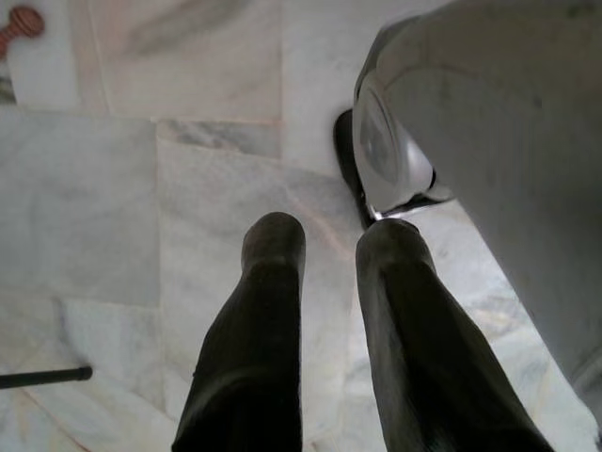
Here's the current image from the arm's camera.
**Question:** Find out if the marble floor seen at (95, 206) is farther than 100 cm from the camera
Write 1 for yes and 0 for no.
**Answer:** 0

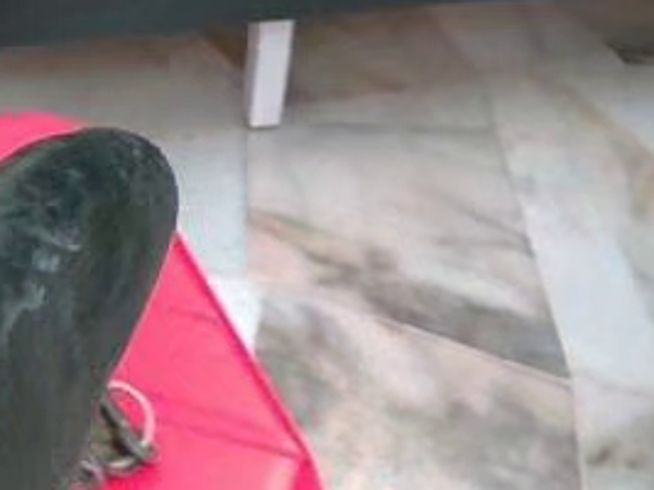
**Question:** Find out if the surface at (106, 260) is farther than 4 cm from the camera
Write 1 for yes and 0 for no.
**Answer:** 1

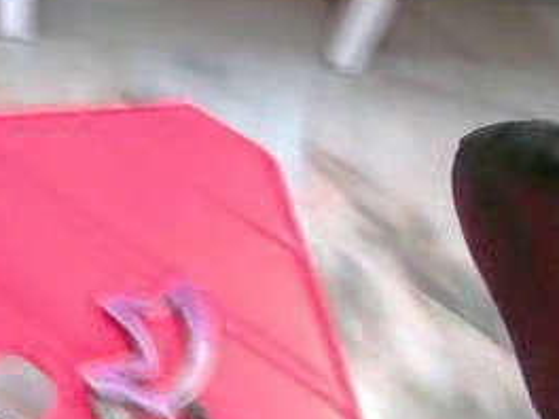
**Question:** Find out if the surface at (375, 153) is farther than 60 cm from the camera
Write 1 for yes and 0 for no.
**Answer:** 1

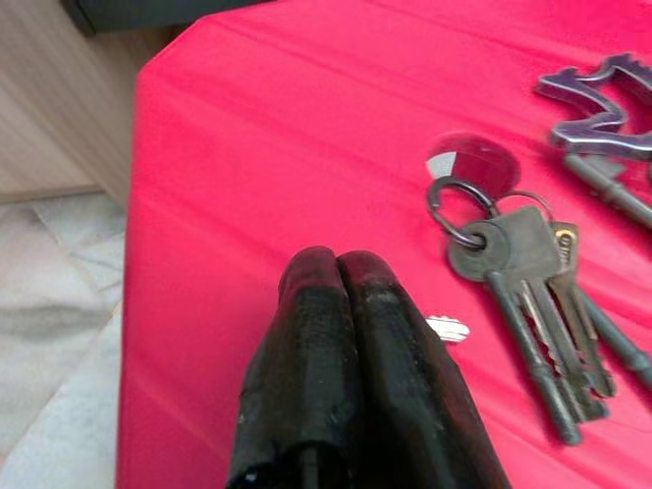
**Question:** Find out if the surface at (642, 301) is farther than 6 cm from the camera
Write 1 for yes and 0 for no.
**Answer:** 1

